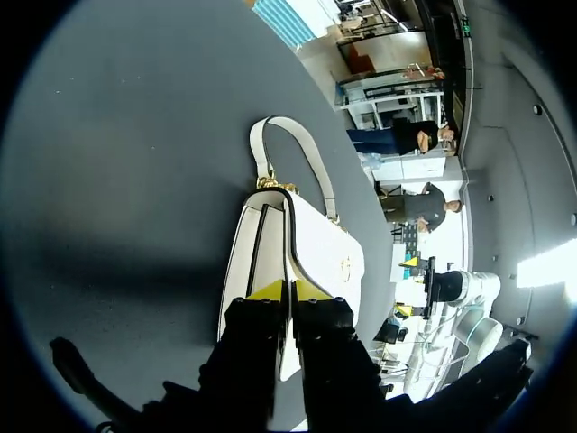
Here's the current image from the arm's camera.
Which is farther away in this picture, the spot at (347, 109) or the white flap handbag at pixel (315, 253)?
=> Farther: the spot at (347, 109)
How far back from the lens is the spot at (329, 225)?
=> Around 17.3 cm.
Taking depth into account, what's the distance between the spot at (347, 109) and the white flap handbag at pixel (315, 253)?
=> 391.4 cm or so.
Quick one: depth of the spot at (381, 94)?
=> Maybe 255.2 cm.
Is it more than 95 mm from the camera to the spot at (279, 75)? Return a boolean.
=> true
